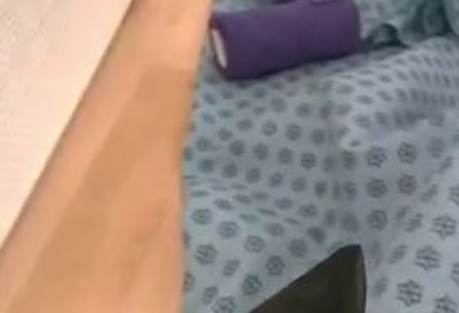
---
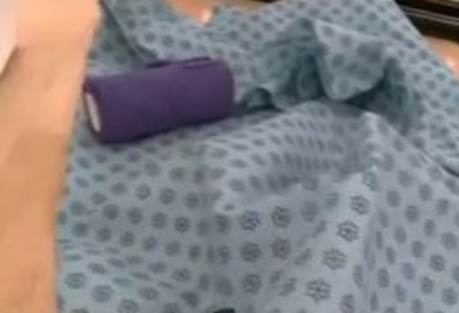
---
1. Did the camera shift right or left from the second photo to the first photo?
left
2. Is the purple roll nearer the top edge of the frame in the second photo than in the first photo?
no
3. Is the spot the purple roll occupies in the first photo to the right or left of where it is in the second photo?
right
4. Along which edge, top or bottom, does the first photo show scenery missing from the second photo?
bottom
